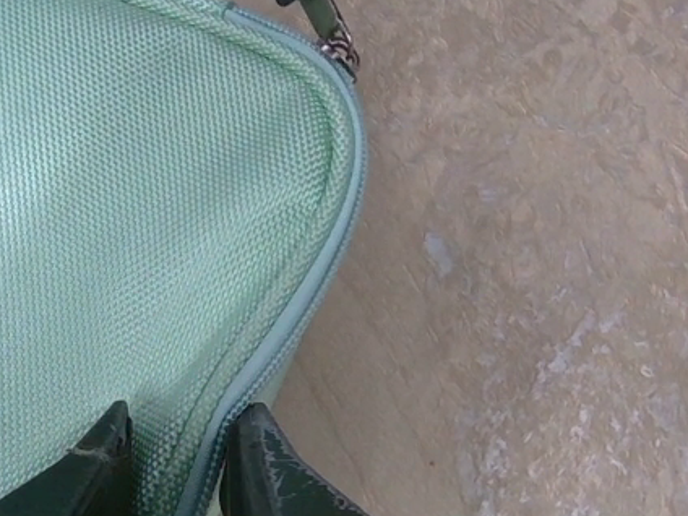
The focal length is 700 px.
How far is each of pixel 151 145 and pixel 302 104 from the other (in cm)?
3.6

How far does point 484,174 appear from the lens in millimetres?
263

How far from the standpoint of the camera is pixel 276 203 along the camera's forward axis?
0.156 meters

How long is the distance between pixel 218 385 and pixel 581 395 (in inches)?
5.69

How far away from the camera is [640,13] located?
11.68 inches

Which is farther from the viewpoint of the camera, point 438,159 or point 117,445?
point 438,159

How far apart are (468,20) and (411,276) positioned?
0.109 metres

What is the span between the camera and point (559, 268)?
25.4 cm

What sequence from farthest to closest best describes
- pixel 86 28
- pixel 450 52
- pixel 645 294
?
1. pixel 450 52
2. pixel 645 294
3. pixel 86 28

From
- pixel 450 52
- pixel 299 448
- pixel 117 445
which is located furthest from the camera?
pixel 450 52

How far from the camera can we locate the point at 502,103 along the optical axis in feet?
0.901

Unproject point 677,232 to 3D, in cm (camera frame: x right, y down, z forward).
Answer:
(11.4, -0.8, 26.5)

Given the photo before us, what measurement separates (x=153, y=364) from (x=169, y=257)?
0.024 metres

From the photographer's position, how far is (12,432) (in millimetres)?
137

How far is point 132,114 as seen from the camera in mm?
162

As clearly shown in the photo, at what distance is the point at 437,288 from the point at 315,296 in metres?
0.102

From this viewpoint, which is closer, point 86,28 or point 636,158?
point 86,28

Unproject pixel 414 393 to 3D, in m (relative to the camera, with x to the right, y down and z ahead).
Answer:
(0.022, 0.044, 0.232)

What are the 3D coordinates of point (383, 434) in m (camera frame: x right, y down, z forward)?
(0.012, 0.057, 0.226)

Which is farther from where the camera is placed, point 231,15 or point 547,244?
point 547,244

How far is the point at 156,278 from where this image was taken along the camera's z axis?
152mm

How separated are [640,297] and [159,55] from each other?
0.179 m

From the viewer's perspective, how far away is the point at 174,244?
0.154 meters
